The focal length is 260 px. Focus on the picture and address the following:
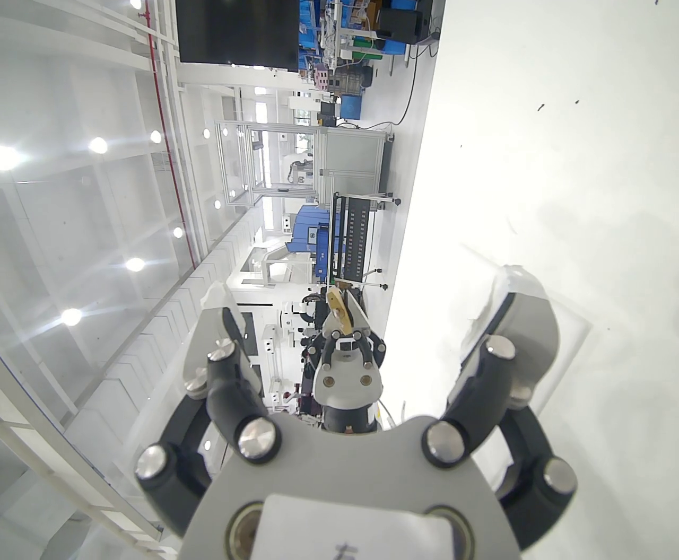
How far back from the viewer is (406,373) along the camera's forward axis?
55.9 centimetres

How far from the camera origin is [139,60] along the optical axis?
3213mm

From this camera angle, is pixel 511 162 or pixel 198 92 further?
pixel 198 92

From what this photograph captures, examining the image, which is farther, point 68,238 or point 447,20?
point 68,238

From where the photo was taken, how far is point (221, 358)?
82 millimetres

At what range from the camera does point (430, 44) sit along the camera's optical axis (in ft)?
6.444

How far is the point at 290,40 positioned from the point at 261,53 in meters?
0.204

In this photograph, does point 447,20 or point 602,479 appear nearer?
point 602,479

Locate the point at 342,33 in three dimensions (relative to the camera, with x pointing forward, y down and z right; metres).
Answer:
(2.294, -2.204, 0.001)

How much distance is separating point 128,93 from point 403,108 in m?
3.648

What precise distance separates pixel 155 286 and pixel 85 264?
3.686 ft

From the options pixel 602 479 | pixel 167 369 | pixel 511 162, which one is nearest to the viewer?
pixel 602 479

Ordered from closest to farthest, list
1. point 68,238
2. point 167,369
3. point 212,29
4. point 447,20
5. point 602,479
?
1. point 602,479
2. point 447,20
3. point 212,29
4. point 68,238
5. point 167,369

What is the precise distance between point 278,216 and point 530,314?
593.3 cm

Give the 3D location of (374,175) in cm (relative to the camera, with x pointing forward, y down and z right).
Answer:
(313.2, -112.8, 41.0)

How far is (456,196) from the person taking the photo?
0.380 meters

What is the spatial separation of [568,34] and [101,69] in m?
4.593

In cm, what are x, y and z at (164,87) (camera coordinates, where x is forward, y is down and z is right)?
(367.5, -276.7, -273.8)

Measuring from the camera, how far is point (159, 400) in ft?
11.229

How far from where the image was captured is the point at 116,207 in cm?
315.8

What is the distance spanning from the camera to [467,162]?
0.354 metres

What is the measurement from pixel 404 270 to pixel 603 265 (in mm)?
403

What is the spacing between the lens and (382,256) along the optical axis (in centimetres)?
337.1
